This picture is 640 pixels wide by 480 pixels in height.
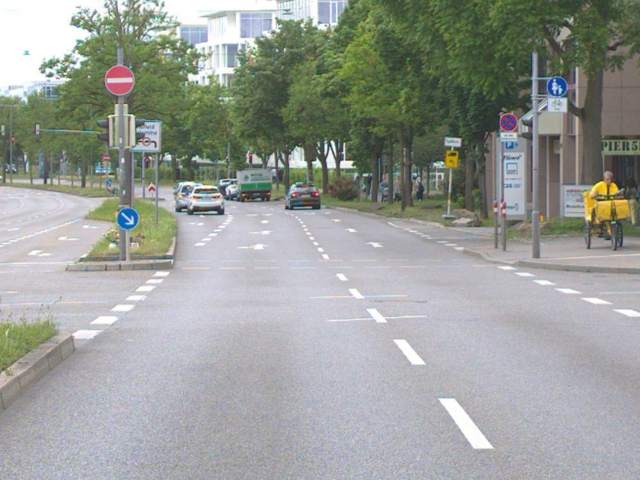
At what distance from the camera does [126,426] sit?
14232 millimetres

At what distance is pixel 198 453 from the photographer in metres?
12.8

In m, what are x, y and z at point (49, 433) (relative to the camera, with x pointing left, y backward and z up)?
(1.64, -13.65, -1.17)

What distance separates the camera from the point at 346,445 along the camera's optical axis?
1330cm

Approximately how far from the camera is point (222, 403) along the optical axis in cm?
1557

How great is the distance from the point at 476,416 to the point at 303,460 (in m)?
2.67

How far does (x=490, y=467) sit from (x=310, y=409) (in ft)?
10.00

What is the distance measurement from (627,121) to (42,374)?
59687 mm

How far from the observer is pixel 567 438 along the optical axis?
13831mm

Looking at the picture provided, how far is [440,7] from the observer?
62.0 meters

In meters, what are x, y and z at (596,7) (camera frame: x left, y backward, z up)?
(-7.76, -63.15, 6.47)

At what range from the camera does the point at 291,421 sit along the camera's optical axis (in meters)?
14.6

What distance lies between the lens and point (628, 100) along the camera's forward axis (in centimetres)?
7441

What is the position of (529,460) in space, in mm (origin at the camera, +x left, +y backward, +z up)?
(-1168, -12623, -1226)

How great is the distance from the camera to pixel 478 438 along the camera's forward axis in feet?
45.1
